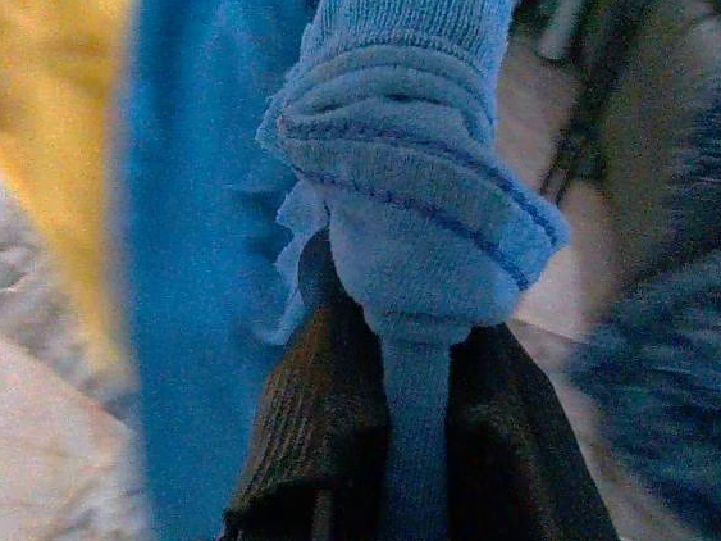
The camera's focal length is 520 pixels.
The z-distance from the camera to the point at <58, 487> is 25.6in.
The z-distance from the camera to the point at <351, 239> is 2.6in.
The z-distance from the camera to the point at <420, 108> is 2.6in.
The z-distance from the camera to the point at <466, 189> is 2.4in.
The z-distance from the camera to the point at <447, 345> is 2.5in.
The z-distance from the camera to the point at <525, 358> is 2.7in.
